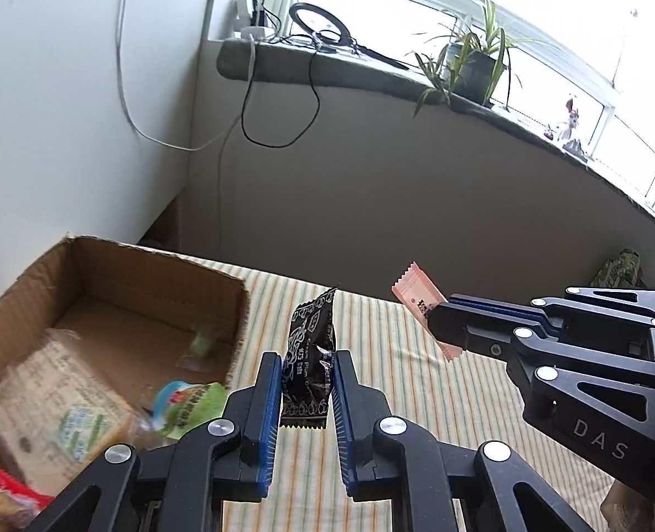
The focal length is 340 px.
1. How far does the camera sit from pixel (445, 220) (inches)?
27.7 inches.
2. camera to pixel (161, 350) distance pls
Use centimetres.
23.0 centimetres.
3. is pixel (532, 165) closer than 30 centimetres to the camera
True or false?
False.
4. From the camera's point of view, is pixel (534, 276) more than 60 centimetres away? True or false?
True.
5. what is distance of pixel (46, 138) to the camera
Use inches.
8.9 inches.
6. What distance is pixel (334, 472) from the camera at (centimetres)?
19.8 centimetres.
